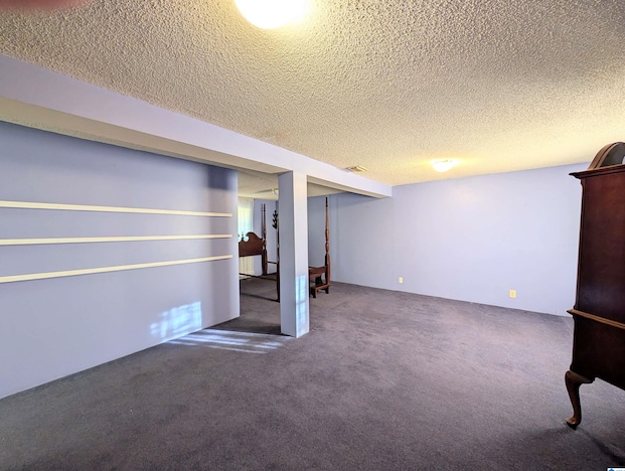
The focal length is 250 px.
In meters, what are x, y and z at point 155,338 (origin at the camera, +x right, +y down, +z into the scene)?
(-1.82, 1.20, 2.87)

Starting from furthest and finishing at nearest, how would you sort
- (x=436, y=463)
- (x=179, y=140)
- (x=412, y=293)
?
(x=412, y=293)
(x=179, y=140)
(x=436, y=463)

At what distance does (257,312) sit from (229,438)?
241 cm

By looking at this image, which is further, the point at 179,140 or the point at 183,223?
the point at 183,223

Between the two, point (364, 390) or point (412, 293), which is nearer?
point (364, 390)

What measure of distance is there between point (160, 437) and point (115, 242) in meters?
1.91

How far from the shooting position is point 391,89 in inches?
62.8

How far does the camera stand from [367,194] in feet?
16.5

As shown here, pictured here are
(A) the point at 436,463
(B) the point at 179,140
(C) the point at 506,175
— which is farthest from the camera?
(C) the point at 506,175

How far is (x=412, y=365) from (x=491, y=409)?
2.24ft

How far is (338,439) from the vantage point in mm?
1570

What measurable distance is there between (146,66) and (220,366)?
96.2 inches

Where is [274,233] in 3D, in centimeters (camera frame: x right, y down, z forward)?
(-113, -5, 736)

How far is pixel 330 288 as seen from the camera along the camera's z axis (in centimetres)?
554

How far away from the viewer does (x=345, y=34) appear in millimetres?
1134

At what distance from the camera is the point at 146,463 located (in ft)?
4.61

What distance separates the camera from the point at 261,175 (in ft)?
12.6

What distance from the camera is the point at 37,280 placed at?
2.13 m

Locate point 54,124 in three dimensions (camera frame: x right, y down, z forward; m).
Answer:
(-1.69, -0.73, 1.62)

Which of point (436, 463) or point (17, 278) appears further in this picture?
point (17, 278)

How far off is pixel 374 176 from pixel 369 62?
3.07 m

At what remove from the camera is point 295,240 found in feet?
9.91

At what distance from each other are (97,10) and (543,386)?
145 inches
